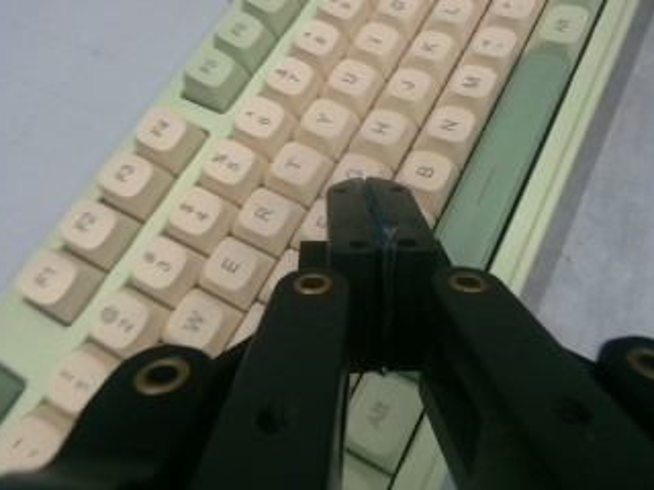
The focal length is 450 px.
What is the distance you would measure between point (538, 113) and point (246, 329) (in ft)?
0.365

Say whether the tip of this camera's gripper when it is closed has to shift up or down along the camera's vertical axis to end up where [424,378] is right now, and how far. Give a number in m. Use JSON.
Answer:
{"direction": "down", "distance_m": 0.031}

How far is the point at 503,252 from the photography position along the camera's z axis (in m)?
0.128

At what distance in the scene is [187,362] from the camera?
0.065 meters

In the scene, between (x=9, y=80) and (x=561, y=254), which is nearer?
(x=561, y=254)

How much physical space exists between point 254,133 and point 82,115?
0.381 ft

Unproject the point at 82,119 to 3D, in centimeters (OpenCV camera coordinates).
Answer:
(-11.4, -5.9, 21.0)

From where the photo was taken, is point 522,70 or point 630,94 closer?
point 522,70

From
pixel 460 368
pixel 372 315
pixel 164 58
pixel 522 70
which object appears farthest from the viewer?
pixel 164 58

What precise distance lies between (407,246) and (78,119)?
0.626ft

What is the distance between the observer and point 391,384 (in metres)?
0.112

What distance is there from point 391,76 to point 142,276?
10.6 cm

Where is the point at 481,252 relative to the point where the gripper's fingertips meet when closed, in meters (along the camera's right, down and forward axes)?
(0.035, 0.007, 0.016)

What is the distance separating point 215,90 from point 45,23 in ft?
0.527

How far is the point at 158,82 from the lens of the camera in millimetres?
212

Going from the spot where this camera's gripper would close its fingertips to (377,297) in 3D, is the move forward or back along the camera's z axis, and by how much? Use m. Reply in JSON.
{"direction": "back", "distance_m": 0.021}

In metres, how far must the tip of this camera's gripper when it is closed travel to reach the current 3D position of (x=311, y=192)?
0.037

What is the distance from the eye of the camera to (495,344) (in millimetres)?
63

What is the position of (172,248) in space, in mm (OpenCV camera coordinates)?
(-45, 1, 132)

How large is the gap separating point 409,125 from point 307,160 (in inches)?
1.38

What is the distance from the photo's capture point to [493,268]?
12.7 centimetres

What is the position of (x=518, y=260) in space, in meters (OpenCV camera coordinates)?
(0.056, 0.004, 0.128)

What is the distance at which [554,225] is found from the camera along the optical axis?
0.151 meters

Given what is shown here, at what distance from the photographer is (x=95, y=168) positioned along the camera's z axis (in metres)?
0.197

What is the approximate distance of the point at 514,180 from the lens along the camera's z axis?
13.0 centimetres

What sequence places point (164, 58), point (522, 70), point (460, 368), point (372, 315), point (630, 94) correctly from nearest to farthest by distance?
point (460, 368) → point (372, 315) → point (522, 70) → point (630, 94) → point (164, 58)

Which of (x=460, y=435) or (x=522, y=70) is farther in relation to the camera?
(x=522, y=70)
